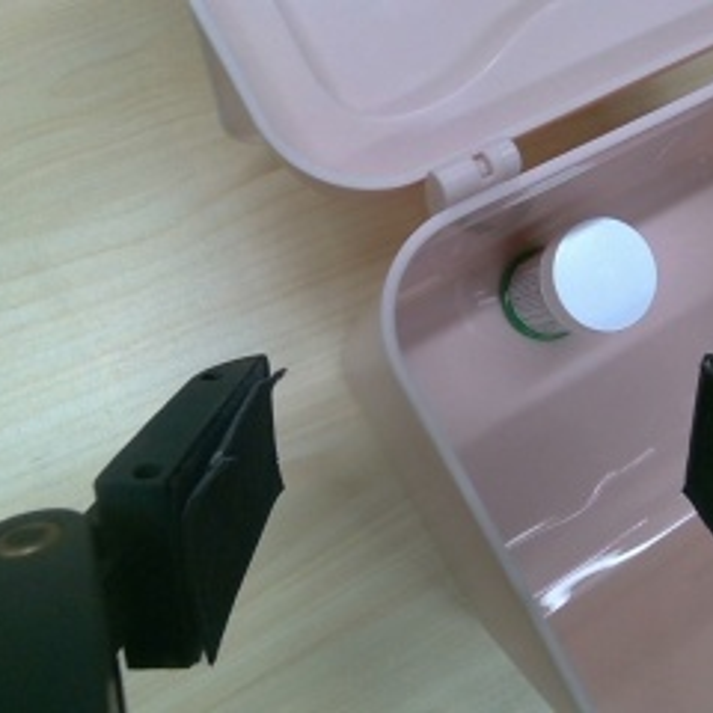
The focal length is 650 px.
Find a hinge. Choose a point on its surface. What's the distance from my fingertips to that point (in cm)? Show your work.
Where the fingertips would meet: at (474, 399), depth ~ 11.4 cm
Hinge: at (473, 164), depth ~ 13.6 cm
Forward = object depth - fingertip depth = 13.6 - 11.4 = 2.2 cm
Right of the fingertips ~ 0.2 cm
Down from the fingertips ~ -4.8 cm
Straight-line distance = sqrt(forward**2 + right**2 + down**2) = sqrt(2.2**2 + 0.2**2 + (-4.8)**2) = 5.3 cm
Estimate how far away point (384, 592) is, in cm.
25.6
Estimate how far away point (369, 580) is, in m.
0.26
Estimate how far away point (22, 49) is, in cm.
23.7
